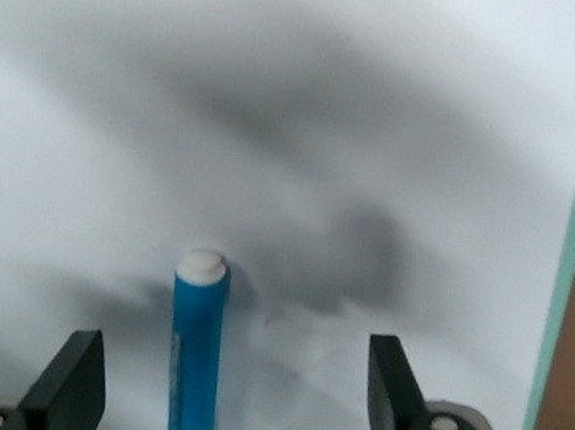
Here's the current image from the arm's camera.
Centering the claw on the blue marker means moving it 0.016 m left and 0.023 m down.
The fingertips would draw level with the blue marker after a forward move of 0.027 m.
